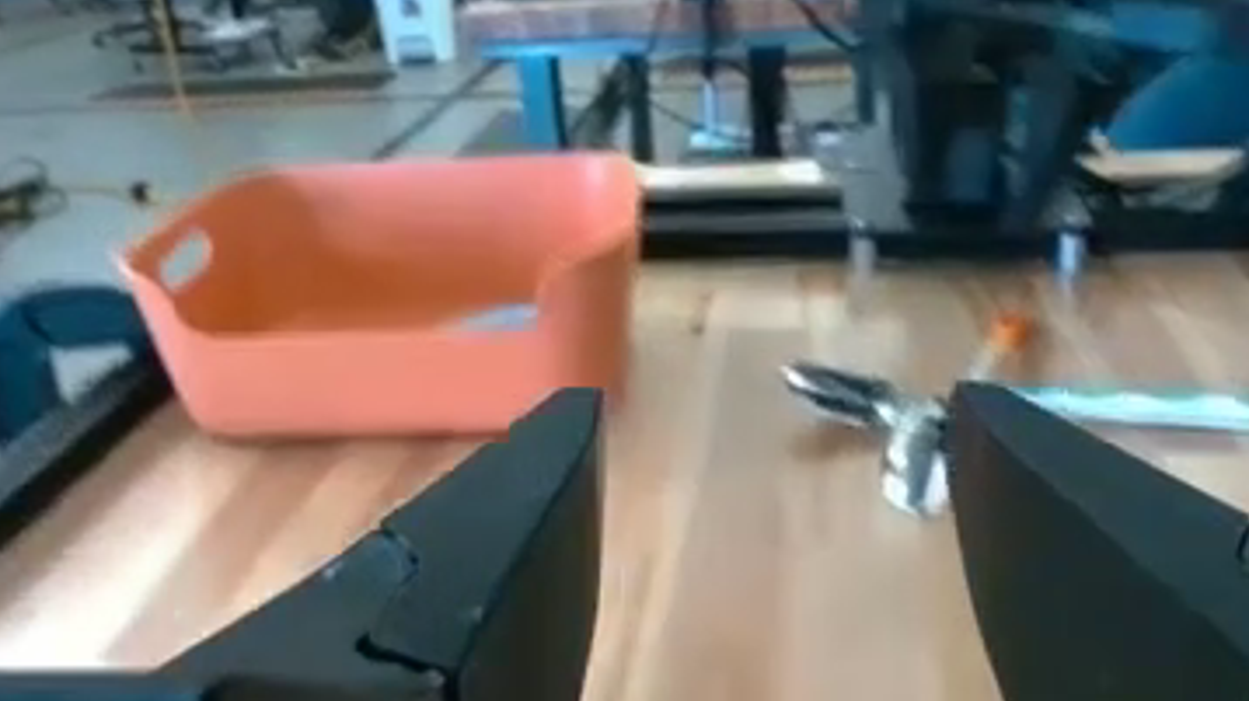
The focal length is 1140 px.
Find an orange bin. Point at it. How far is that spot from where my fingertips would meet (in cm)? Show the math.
Where the fingertips would meet: at (789, 441), depth ~ 11.0 cm
Orange bin: at (378, 298), depth ~ 56.2 cm
Ahead = object depth - fingertip depth = 56.2 - 11.0 = 45.2 cm
Right of the fingertips ~ -16.2 cm
Down from the fingertips ~ 0.8 cm
Distance = sqrt(ahead**2 + right**2 + down**2) = sqrt(45.2**2 + (-16.2)**2 + 0.8**2) = 48.0 cm
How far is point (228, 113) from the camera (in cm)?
459.4
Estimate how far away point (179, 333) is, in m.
0.433
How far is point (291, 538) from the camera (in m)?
0.395
